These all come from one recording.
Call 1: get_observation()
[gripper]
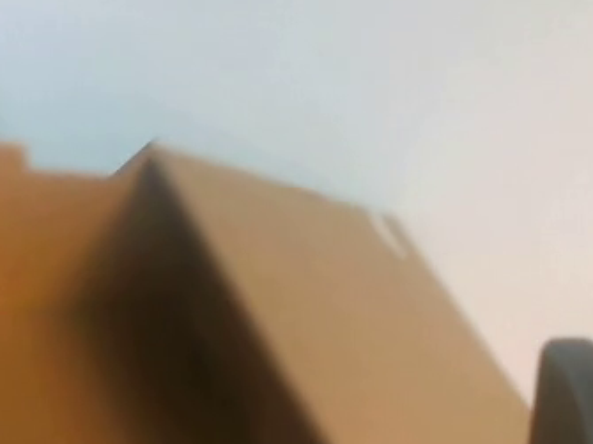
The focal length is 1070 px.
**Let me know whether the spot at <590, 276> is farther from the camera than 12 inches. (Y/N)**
Y

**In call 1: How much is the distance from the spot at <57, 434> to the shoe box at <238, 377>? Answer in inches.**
5.7 inches

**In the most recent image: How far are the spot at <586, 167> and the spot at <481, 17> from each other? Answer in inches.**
4.8 inches

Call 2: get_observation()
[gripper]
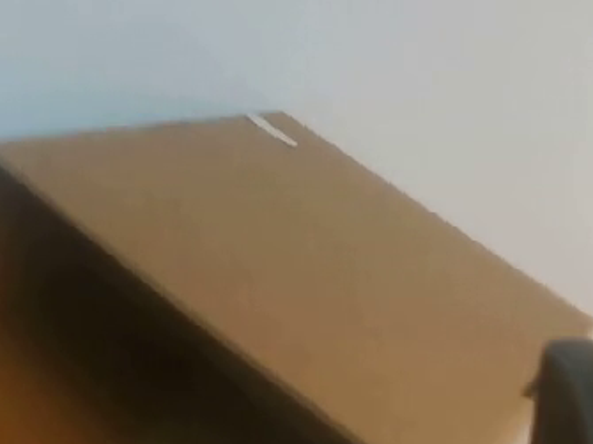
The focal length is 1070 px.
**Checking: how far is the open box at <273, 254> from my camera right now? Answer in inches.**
23.0 inches

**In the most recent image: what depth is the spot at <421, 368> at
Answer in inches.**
21.7 inches

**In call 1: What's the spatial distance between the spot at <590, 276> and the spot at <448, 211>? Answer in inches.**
4.0 inches

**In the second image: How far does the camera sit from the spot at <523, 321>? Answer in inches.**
26.7 inches

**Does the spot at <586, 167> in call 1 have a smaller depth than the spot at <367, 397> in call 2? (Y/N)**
N

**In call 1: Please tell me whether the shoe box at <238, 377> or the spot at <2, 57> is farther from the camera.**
the spot at <2, 57>

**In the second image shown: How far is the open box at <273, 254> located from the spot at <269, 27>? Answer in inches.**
9.3 inches

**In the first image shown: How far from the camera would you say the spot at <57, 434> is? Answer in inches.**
20.4 inches

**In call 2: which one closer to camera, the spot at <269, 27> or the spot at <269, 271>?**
the spot at <269, 271>

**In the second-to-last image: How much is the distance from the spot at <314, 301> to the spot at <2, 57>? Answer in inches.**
19.4 inches

